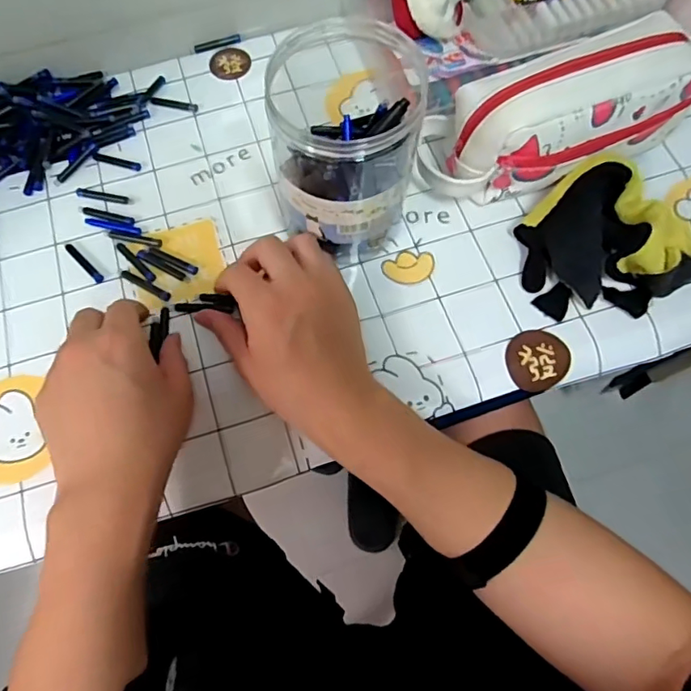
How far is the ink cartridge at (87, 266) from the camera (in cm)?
43.7
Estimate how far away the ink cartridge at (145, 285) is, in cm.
42.6
